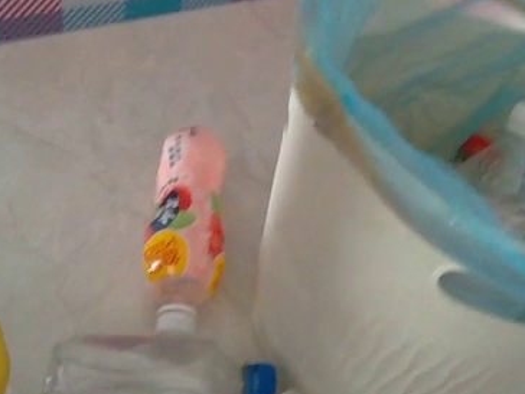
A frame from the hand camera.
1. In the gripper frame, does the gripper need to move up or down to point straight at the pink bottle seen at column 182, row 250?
Go down.
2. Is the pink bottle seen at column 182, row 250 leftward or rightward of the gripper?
Left, that's it.
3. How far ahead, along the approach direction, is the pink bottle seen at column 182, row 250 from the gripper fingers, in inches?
About 11.6 in.
